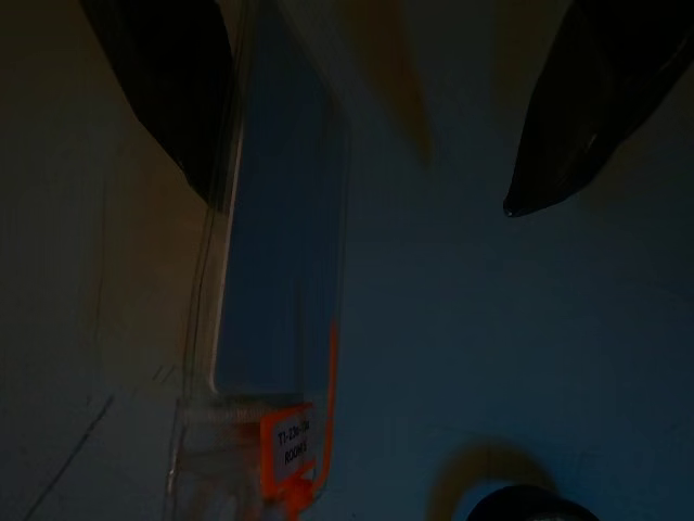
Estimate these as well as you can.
So how far away from us is pixel x=128, y=85 in this picture? about 7.2cm
depth from camera for pixel x=223, y=163 about 8.7cm
Can you tell how far pixel x=206, y=191 is from the camera? about 8.7cm
Pixel x=566, y=148 closer than 3cm to the lens? Answer yes or no. no
How far apart are pixel x=566, y=148 and pixel x=223, y=163 in real space, point to point? about 6.6cm
